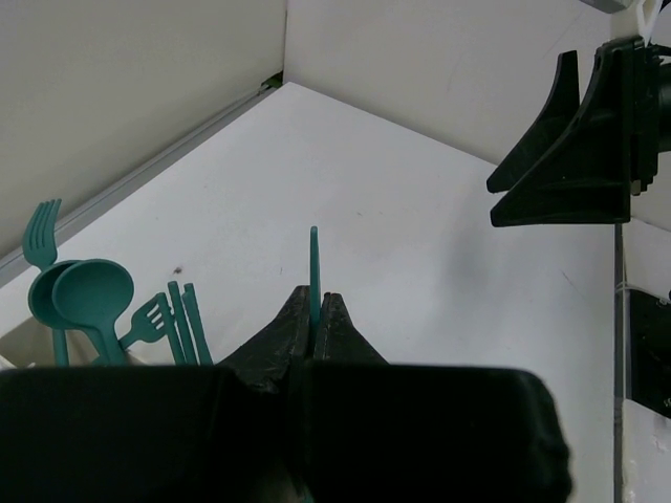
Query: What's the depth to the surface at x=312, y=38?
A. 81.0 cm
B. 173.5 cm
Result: A
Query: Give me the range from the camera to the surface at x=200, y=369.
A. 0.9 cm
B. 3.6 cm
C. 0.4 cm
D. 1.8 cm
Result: B
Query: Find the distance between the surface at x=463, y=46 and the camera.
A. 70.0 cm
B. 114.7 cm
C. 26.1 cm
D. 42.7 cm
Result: A
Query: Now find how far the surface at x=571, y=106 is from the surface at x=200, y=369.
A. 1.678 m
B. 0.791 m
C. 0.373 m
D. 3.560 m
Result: C
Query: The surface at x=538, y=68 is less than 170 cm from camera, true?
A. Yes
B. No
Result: A
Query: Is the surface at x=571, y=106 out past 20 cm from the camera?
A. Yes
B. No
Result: A
